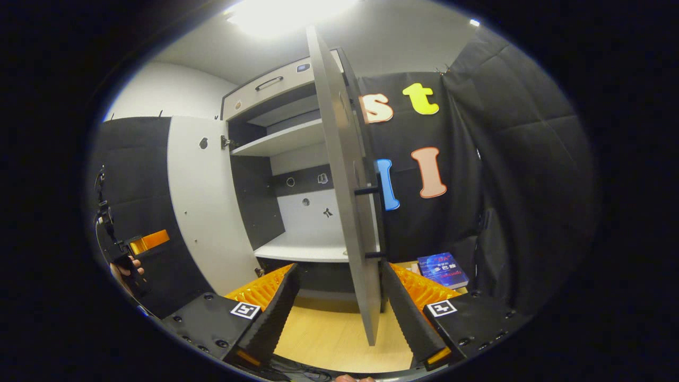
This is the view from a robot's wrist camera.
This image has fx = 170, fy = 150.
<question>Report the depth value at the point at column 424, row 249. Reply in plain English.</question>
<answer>Judging by eye, the point at column 424, row 249 is 94.5 cm from the camera.</answer>
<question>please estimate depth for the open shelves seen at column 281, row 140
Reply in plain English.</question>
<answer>The open shelves seen at column 281, row 140 lie at roughly 53.0 cm from the camera.</answer>
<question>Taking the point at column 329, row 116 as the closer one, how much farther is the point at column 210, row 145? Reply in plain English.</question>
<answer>With the point at column 329, row 116 set to zero depth, the point at column 210, row 145 sits at 31.5 cm.</answer>
